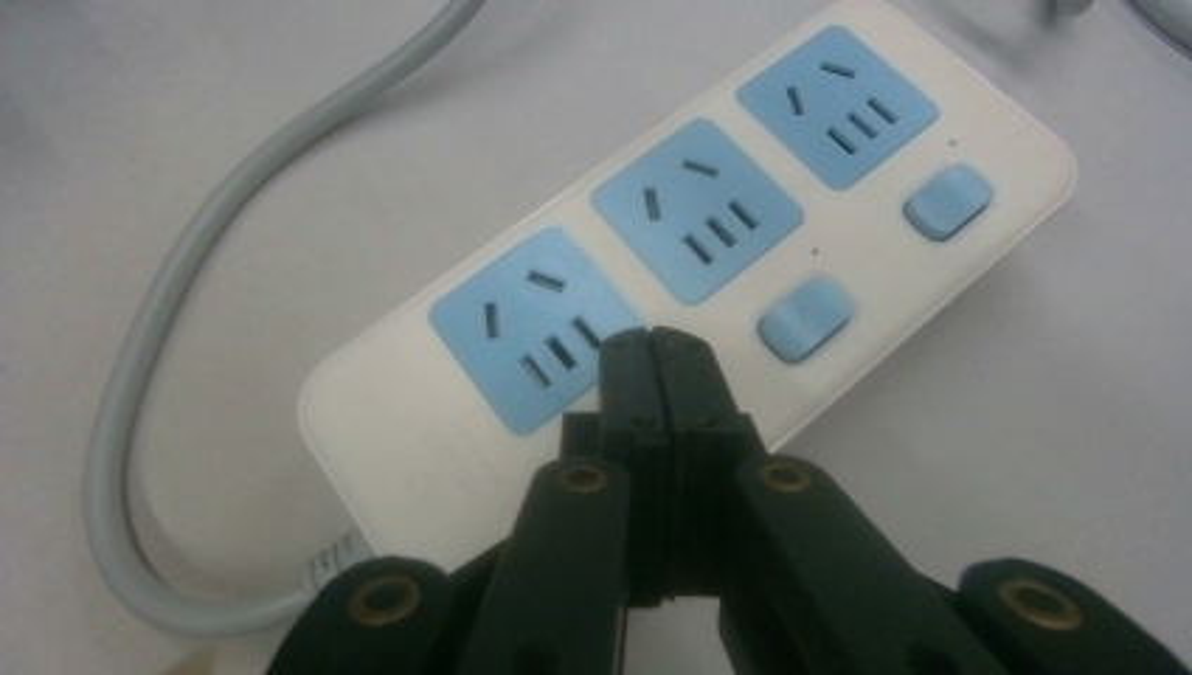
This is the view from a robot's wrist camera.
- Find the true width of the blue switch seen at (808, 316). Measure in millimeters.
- ~11 mm
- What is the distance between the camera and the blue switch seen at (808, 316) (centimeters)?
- ~12.0 cm
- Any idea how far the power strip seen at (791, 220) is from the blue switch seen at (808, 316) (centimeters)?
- ~2.2 cm
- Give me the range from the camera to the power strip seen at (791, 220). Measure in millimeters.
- ~128 mm
